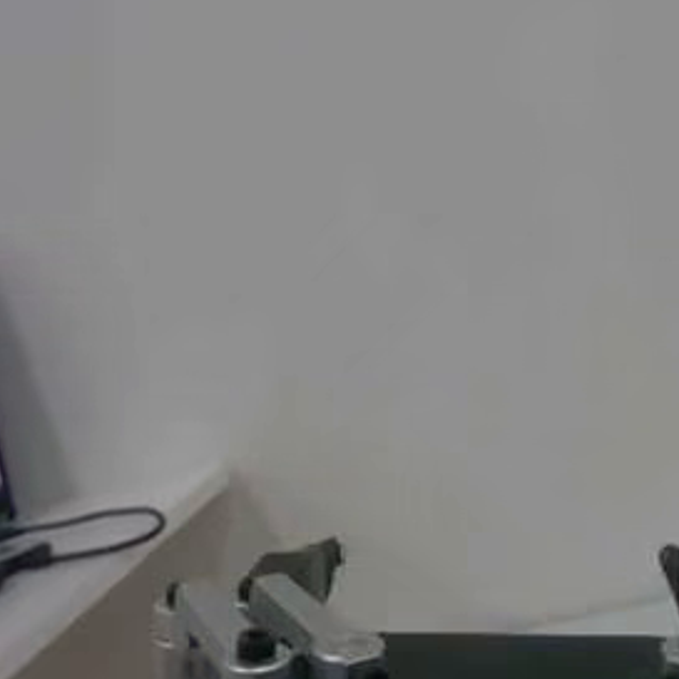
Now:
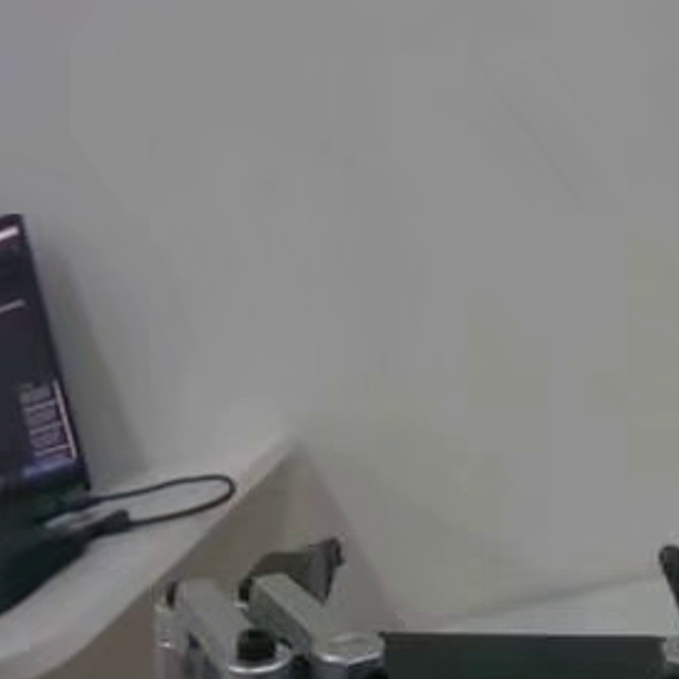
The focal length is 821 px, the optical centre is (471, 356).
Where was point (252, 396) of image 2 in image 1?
[190, 424]
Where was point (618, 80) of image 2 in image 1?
[569, 118]
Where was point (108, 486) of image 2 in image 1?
[33, 515]
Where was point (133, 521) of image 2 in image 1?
[54, 555]
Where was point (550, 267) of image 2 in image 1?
[498, 302]
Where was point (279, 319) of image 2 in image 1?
[220, 346]
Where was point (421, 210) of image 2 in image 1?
[369, 240]
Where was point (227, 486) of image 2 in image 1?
[157, 520]
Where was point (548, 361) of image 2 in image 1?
[493, 397]
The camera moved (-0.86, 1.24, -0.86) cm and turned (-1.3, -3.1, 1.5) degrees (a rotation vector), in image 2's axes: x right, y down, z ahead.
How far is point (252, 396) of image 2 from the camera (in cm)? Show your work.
Same point in image 1: (190, 424)
Lens distortion: small
Corrected for the turn = (190, 424) rotated by (1.3, 3.1, -1.5) degrees = (241, 411)
Disparity in y = 411 - 396 = 15 px
Pixels from centre = 411 - 356 = 55 px
Depth = (focal length × move down - pixels from centre × move ahead) / disparity = (821 × 1.24 - 55 × (-0.86)) / 15 = (1018.04 - (-47.3)) / 15 = 1065.34 / 15 = 71.0 cm
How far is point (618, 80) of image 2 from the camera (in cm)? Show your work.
Same point in image 1: (569, 118)
Lens distortion: small
Corrected for the turn = (569, 118) rotated by (1.3, 3.1, -1.5) degrees = (609, 93)
Disparity in y = 93 - 80 = 13 px
Pixels from centre = 93 - 356 = -263 px
Depth = (focal length × move down - pixels from centre × move ahead) / disparity = (821 × 1.24 - (-263) × (-0.86)) / 13 = (1018.04 - 226.18) / 13 = 791.86 / 13 = 60.9 cm
